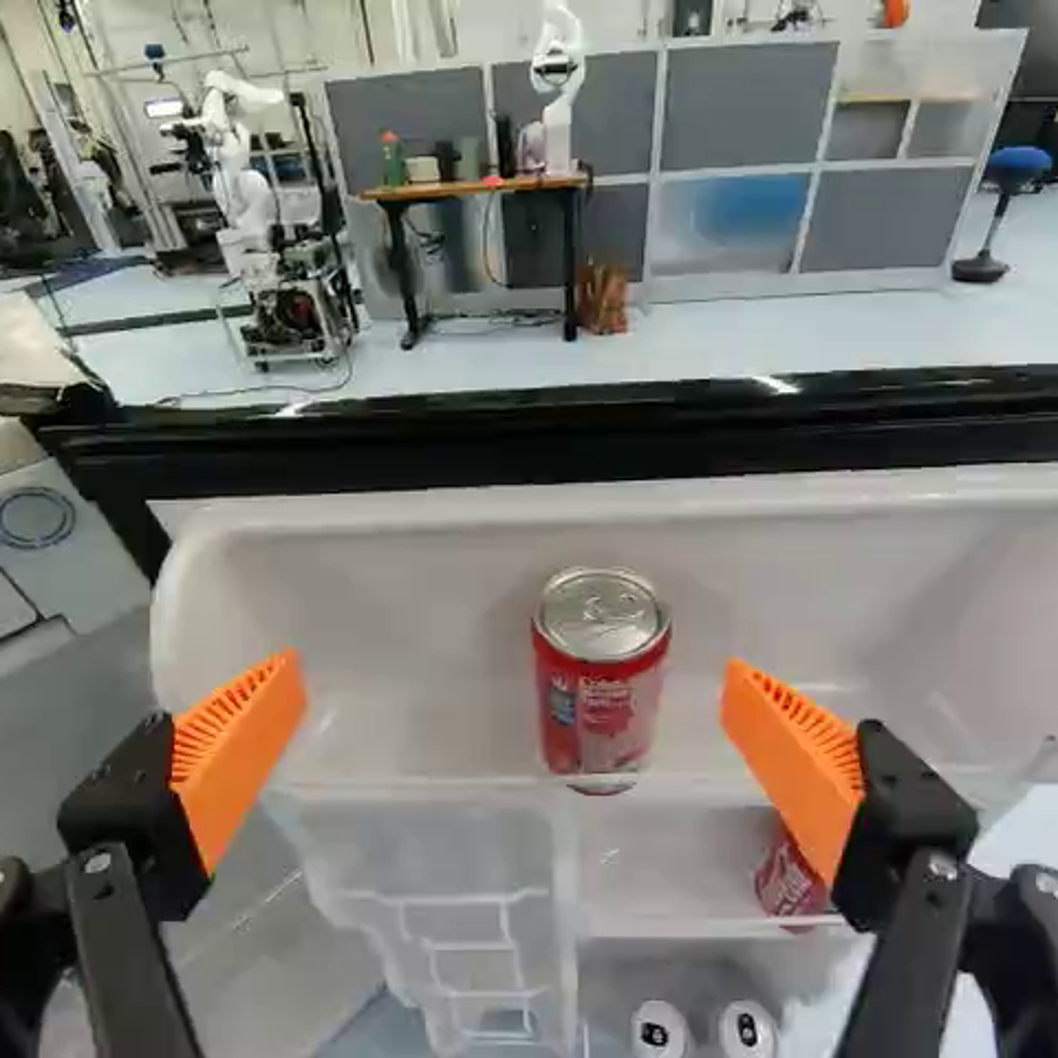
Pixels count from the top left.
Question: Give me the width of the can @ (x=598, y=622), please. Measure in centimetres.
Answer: about 4.9 centimeters

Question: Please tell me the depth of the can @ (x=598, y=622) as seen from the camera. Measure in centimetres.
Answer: about 20.3 centimeters

